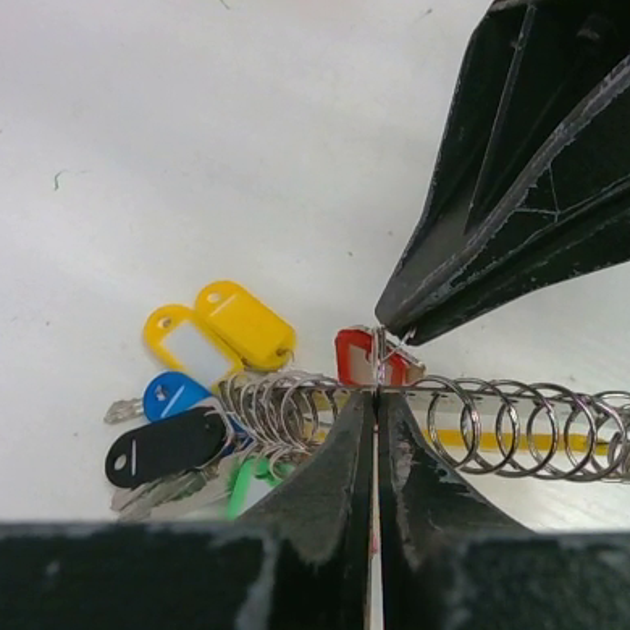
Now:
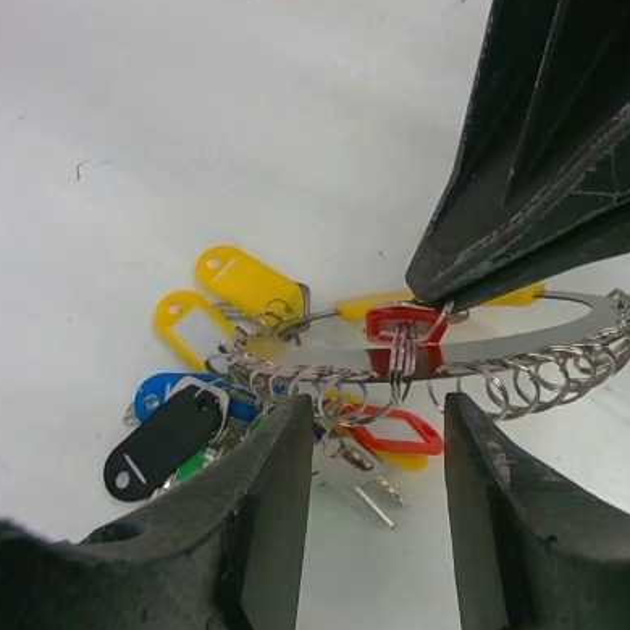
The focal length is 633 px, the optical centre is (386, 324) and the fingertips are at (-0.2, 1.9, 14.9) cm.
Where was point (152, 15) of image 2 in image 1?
[127, 30]
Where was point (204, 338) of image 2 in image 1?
[193, 351]
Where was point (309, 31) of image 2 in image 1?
[281, 43]
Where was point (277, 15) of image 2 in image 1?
[249, 28]
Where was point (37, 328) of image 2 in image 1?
[17, 333]
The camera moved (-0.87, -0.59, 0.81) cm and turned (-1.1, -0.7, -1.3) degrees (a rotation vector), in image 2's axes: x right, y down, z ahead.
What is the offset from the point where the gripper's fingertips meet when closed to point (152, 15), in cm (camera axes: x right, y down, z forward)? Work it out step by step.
In image 1: (127, 30)
Lens distortion: too large to triangulate
Estimated depth: about 31.2 cm
Right of the camera: about -11.7 cm
Down from the camera: about -15.5 cm
Offset = (right, down, depth) - fingertips = (-11.7, -15.5, 31.2) - (-0.2, 1.9, 14.9) = (-11.5, -17.4, 16.3) cm
Between the fingers? no
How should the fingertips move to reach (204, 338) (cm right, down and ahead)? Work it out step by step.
In image 1: (193, 351)
Lens distortion: small
With the camera's turn undone = (193, 351) rotated by (1.1, 0.7, 1.3) degrees = (201, 334)
Shift in y = 334 - 338 = -4 px, too small to triangulate
Estimated depth: about 24.5 cm
Right of the camera = (x - centre x) * depth / focal length = (204 - 386) * 24.5 / 633 = -7.0 cm
Down from the camera = (y - centre y) * depth / focal length = (338 - 324) * 24.5 / 633 = 0.5 cm
Offset = (right, down, depth) - fingertips = (-7.0, 0.5, 24.5) - (-0.2, 1.9, 14.9) = (-6.8, -1.4, 9.6) cm
Between the fingers? no
